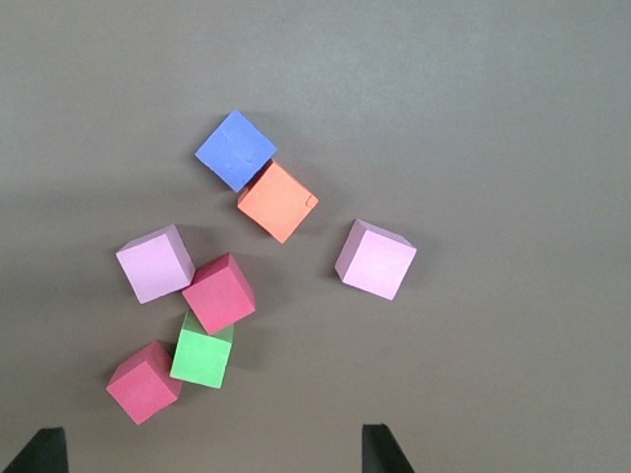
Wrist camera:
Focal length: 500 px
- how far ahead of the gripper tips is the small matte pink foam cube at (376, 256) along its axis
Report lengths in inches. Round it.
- 15 inches
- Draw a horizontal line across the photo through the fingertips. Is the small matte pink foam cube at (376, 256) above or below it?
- above
